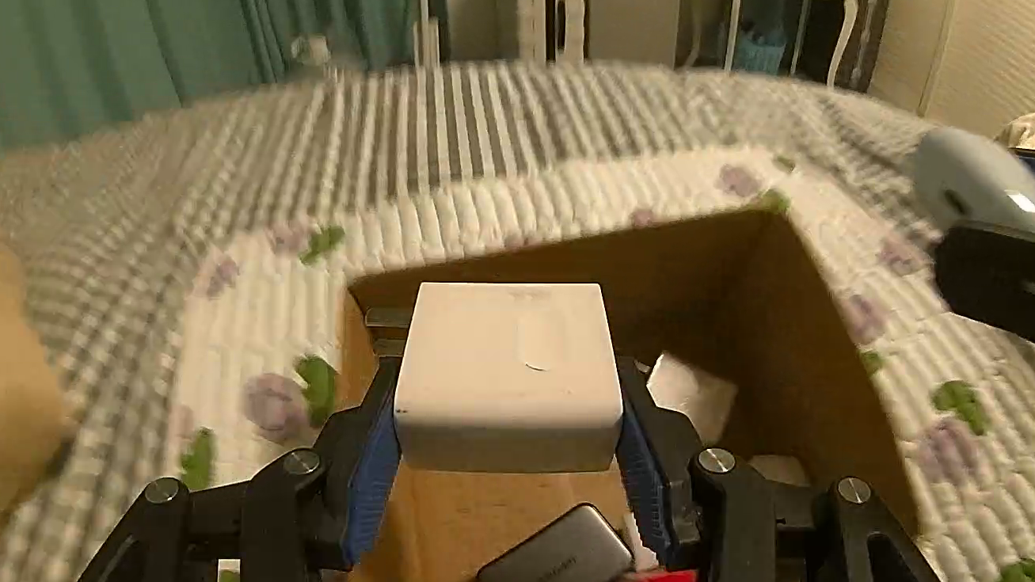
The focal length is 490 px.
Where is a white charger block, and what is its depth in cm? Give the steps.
Pixel: (509, 369)
Opposite edges: (399, 377), (617, 378)
Size in pixels = sqrt((617 - 399)**2 + (378 - 377)**2) = 218 px
True size ~ 4.7 cm
Distance = focal length * true size / size in pixels = 490 * 4.7 / 218 = 10.6 cm
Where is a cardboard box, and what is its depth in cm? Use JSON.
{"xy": [729, 291], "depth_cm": 27.9}
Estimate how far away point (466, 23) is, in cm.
203.9
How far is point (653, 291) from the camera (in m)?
0.26
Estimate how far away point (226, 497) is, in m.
0.06
